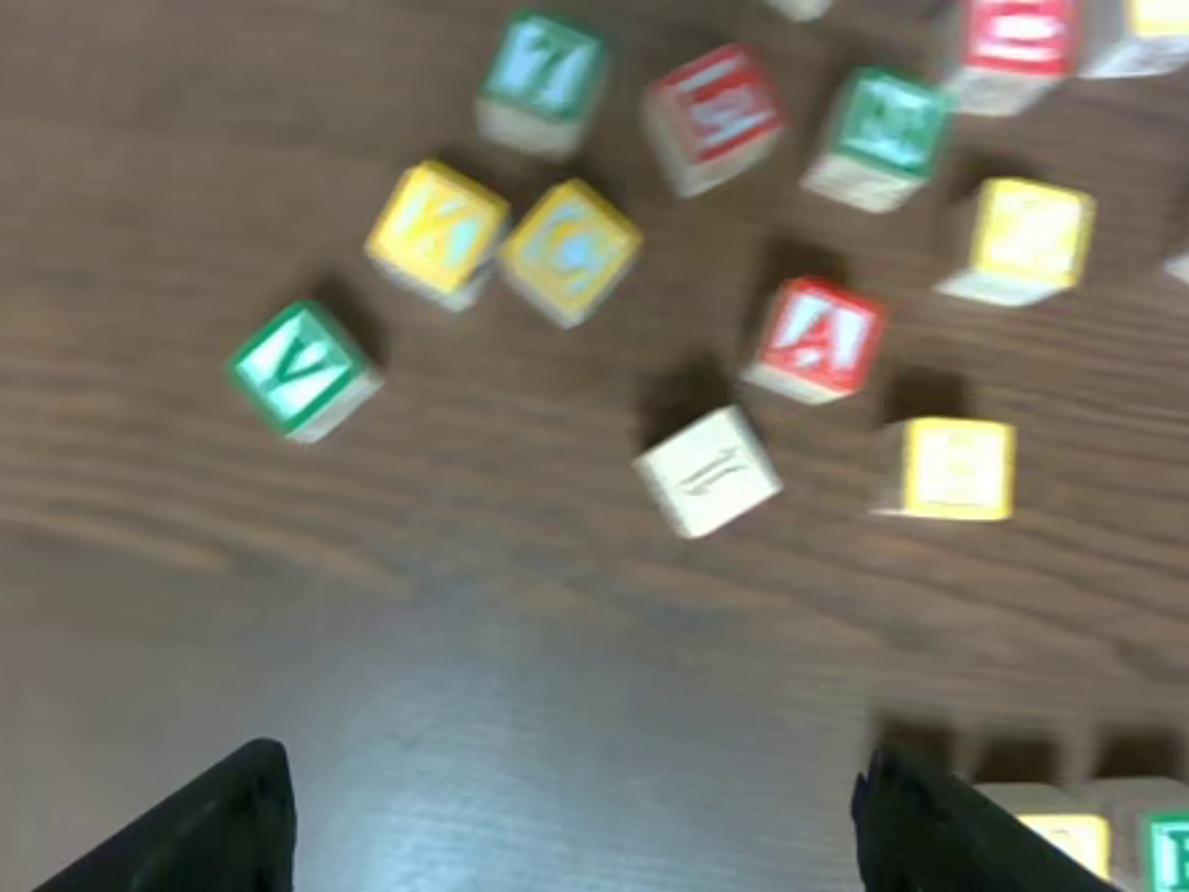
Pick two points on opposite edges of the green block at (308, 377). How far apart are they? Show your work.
Actual span ≈ 3.5 cm
Endpoints: (265, 328), (343, 416)
Apparent span = sqrt((343 - 265)^2 + (416 - 328)^2) = 118 px
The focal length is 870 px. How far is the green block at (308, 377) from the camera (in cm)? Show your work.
Distance from the camera = focal length * actual span / apparent span = 870 * 3.5 / 118 = 25.8 cm
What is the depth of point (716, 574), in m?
0.293
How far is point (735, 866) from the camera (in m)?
0.292
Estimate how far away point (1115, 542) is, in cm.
29.6
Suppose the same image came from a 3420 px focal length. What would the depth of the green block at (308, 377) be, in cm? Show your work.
Distance from the camera = focal length * actual span / apparent span = 3420 * 3.5 / 118 = 101.4 cm
